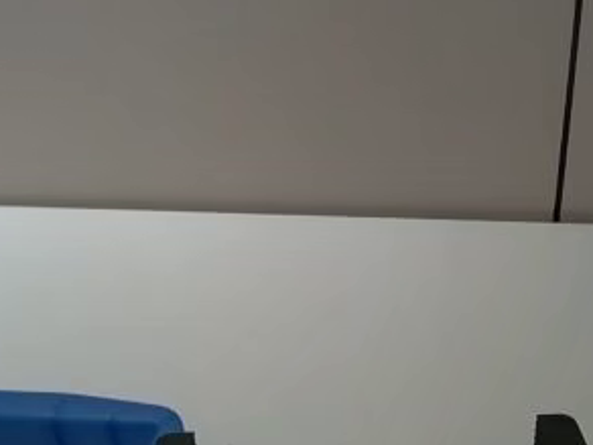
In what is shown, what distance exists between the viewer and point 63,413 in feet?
1.02

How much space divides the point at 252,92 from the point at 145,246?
0.410 feet

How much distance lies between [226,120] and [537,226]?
0.22 meters

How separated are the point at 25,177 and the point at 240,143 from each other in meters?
0.17

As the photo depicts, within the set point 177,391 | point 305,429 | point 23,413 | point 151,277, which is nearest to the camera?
point 23,413

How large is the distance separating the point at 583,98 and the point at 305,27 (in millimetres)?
177

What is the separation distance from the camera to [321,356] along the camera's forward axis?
0.44m

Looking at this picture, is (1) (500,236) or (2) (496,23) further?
(1) (500,236)

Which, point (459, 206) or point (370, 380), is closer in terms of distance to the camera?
point (370, 380)

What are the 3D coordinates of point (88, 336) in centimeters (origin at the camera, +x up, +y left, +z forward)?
(-6.6, 12.0, 46.8)

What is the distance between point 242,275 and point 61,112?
6.88 inches

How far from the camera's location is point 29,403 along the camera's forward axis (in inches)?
12.52

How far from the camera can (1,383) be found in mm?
442

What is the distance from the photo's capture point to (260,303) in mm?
481

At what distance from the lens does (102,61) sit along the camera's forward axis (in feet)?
1.75

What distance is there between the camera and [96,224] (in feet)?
1.86

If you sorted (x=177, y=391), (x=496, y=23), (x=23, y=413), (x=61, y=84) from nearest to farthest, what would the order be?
1. (x=23, y=413)
2. (x=177, y=391)
3. (x=496, y=23)
4. (x=61, y=84)

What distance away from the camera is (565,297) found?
0.46m

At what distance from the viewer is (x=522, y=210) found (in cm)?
53.2

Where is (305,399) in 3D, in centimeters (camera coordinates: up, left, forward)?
(-9.1, -0.5, 41.2)

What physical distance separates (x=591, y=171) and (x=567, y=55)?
3.18 inches

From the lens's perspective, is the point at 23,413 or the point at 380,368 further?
the point at 380,368

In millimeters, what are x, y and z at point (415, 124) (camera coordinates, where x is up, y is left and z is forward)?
(63, -77, 517)
